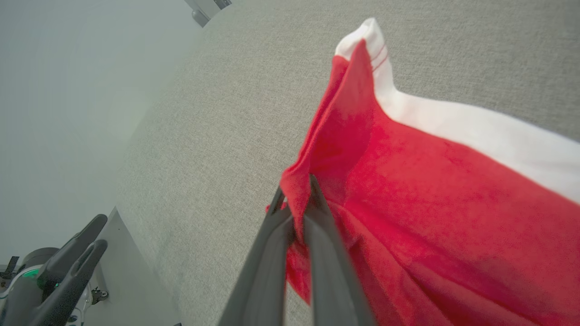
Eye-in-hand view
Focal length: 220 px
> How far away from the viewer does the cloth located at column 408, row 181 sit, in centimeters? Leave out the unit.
15.2
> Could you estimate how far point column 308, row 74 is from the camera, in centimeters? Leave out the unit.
24.8
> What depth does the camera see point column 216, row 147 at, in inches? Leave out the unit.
11.1
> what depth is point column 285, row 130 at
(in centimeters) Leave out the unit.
23.4
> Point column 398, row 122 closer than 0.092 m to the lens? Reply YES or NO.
NO
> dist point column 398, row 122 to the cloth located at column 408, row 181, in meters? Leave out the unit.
0.049
